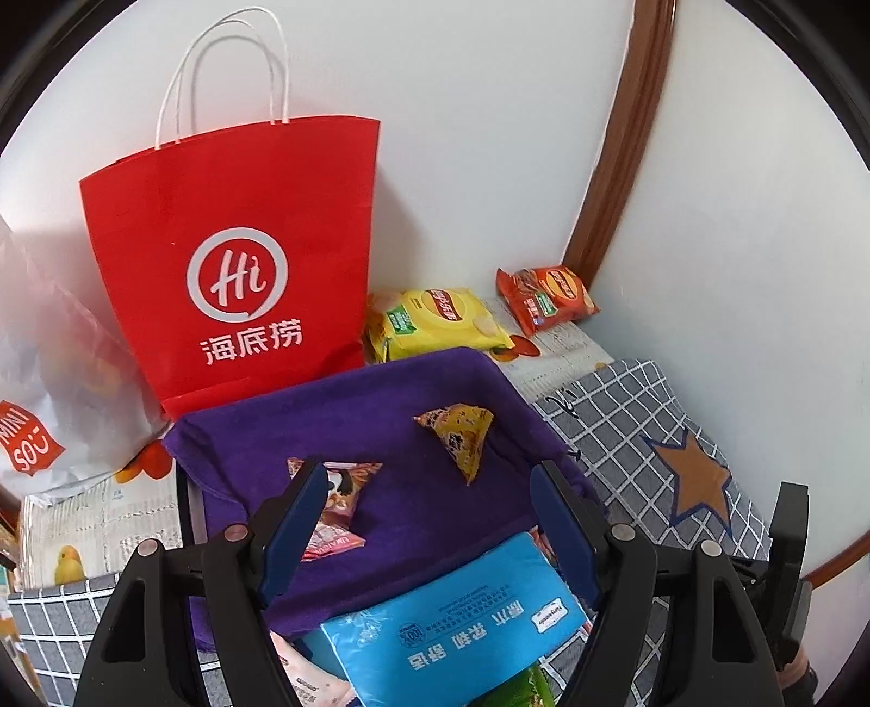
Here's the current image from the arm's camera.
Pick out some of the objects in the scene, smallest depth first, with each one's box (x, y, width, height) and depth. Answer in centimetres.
1. blue tissue package: [321, 533, 266, 174]; 15.2 cm
2. red chip bag: [288, 457, 94, 104]; 20.6 cm
3. red paper bag: [80, 116, 300, 302]; 21.2 cm
4. purple cloth-lined box: [164, 348, 431, 291]; 26.2 cm
5. yellow chip bag: [414, 404, 80, 82]; 28.7 cm
6. yellow chip bag: [367, 289, 147, 73]; 38.1 cm
7. red chip bag: [496, 266, 104, 71]; 49.5 cm

